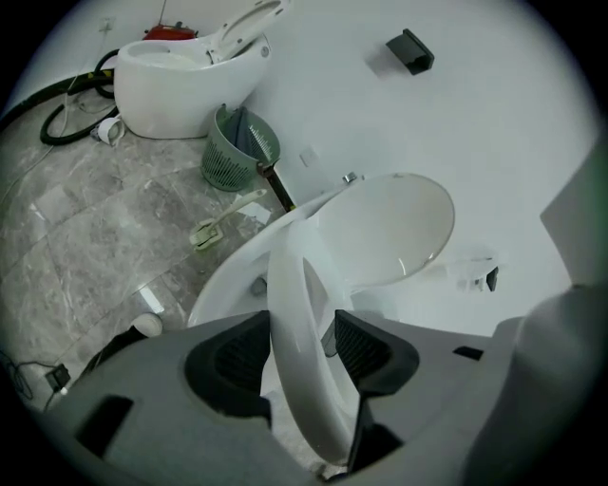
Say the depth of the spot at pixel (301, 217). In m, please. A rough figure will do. 0.47 m
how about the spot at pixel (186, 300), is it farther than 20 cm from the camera yes
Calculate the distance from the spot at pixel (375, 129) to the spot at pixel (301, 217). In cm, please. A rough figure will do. 56 cm
